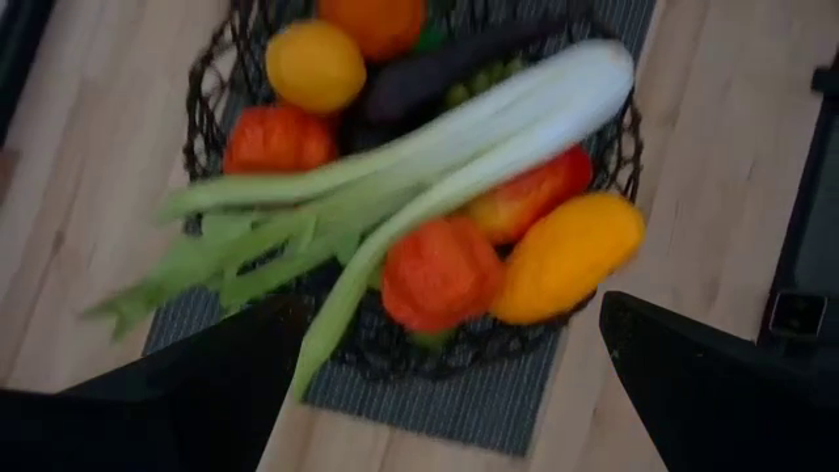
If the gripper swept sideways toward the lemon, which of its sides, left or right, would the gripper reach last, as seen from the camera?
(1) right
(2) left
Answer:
2
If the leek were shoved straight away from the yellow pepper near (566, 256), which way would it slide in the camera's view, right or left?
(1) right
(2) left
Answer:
2
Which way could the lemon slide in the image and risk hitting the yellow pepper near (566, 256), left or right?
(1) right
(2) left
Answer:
1
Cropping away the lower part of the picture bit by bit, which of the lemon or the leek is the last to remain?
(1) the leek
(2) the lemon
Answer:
2
